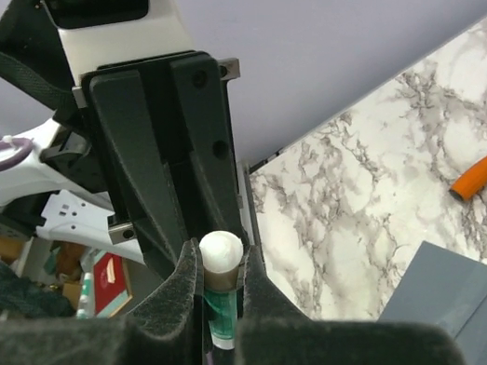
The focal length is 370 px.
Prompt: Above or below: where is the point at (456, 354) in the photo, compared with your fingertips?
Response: Below

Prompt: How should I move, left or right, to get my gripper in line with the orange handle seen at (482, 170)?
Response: Right

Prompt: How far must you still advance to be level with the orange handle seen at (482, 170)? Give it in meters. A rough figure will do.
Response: 0.23 meters

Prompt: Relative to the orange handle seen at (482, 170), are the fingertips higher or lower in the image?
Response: Lower

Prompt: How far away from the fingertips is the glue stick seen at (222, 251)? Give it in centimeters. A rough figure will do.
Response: 2 centimeters

